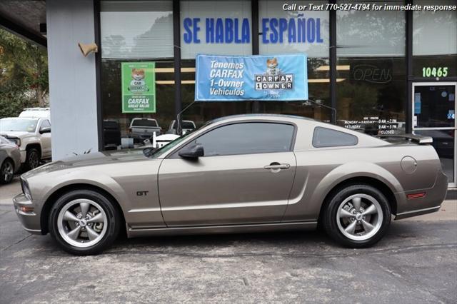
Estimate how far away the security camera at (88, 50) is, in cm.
825.8
